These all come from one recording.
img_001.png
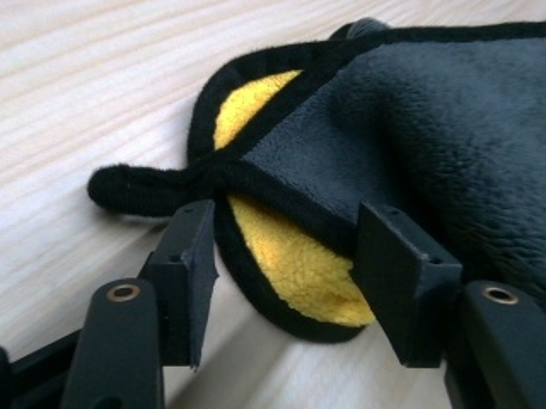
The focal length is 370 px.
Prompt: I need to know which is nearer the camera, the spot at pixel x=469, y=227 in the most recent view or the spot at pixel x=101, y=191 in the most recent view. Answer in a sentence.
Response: Between the spot at pixel x=469, y=227 in the most recent view and the spot at pixel x=101, y=191 in the most recent view, the one closer to the camera is the spot at pixel x=469, y=227 in the most recent view.

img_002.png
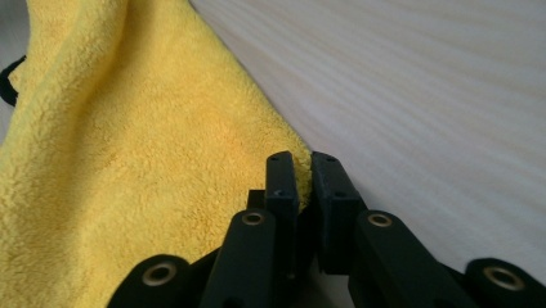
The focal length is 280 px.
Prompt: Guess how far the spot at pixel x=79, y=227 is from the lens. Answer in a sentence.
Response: The spot at pixel x=79, y=227 sits 5 in from the camera.

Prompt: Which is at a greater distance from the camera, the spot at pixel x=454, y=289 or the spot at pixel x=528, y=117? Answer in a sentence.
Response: Comparing how far the spot at pixel x=454, y=289 and the spot at pixel x=528, y=117 are from the camera, the farther is the spot at pixel x=528, y=117.

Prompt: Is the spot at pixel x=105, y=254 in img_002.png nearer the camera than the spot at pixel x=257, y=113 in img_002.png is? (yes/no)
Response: yes

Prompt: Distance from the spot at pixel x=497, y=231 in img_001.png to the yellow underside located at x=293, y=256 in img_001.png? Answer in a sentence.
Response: The spot at pixel x=497, y=231 in img_001.png lies at a distance from the yellow underside located at x=293, y=256 in img_001.png of about 2 in.

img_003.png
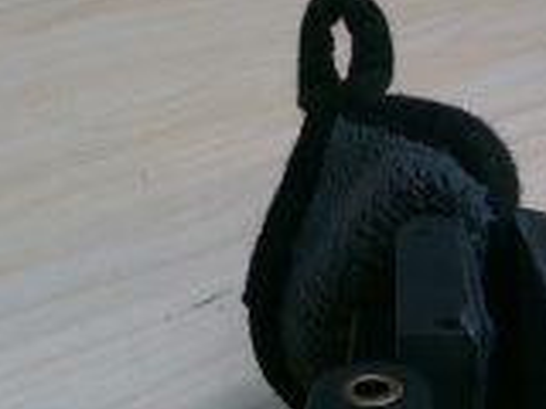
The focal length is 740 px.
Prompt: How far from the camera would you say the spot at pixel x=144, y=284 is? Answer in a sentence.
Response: The z-distance from the camera to the spot at pixel x=144, y=284 is 9 in.

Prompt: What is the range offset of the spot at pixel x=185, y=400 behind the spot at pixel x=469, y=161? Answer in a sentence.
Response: The depth gap between the spot at pixel x=469, y=161 and the farther spot at pixel x=185, y=400 is 4 in.

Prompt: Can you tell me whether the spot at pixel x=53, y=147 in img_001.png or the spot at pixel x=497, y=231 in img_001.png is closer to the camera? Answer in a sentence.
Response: When the spot at pixel x=53, y=147 in img_001.png and the spot at pixel x=497, y=231 in img_001.png are compared by distance to the camera, the closer is the spot at pixel x=497, y=231 in img_001.png.

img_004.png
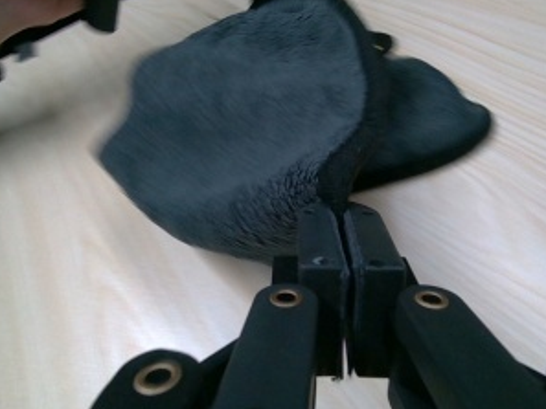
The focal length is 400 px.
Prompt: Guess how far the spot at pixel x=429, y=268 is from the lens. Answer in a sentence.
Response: From the viewpoint of this photo, the spot at pixel x=429, y=268 is 7 in away.

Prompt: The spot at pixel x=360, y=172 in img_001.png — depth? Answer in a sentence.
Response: The camera sees the spot at pixel x=360, y=172 in img_001.png at a depth of 4 in.

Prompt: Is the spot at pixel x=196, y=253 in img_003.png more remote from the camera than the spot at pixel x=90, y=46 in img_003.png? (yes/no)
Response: no

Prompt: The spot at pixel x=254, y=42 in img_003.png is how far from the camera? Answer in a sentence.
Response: The depth of the spot at pixel x=254, y=42 in img_003.png is 12 in.

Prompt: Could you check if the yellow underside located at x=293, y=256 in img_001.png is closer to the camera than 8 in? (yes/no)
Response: yes

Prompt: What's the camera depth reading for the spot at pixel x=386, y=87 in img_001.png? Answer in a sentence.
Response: The depth of the spot at pixel x=386, y=87 in img_001.png is 4 in.

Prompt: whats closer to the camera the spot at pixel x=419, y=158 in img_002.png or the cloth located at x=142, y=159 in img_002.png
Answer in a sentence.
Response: Depth-wise, of the spot at pixel x=419, y=158 in img_002.png and the cloth located at x=142, y=159 in img_002.png, the nearer is the spot at pixel x=419, y=158 in img_002.png.

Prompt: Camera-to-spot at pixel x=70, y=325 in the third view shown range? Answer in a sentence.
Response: The spot at pixel x=70, y=325 in the third view shown sits 9 in from the camera.

